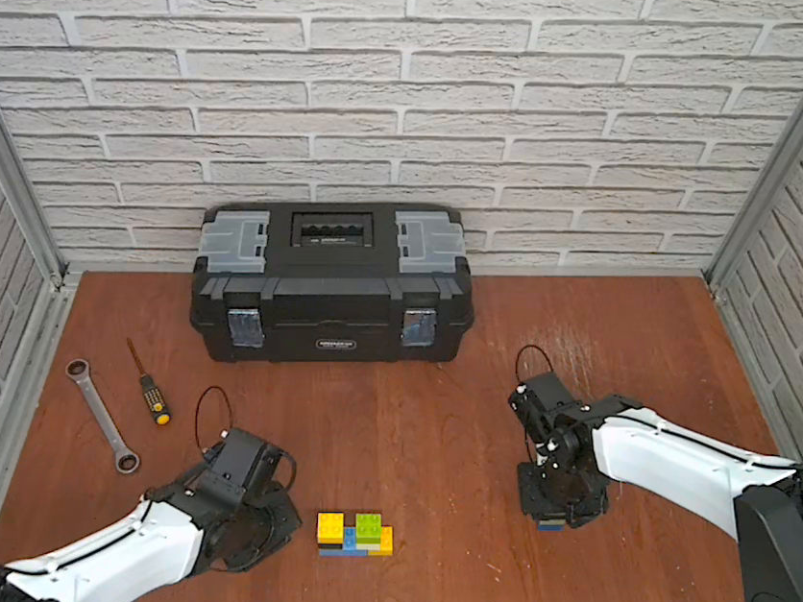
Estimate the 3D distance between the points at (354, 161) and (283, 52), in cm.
20.8
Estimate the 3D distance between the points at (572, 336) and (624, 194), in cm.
25.4
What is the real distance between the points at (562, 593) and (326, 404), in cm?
41.7
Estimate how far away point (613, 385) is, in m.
1.090
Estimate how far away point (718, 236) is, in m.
1.211
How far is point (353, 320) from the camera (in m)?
1.014
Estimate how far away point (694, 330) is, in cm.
116.0
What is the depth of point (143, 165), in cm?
111.1
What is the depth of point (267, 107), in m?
1.030
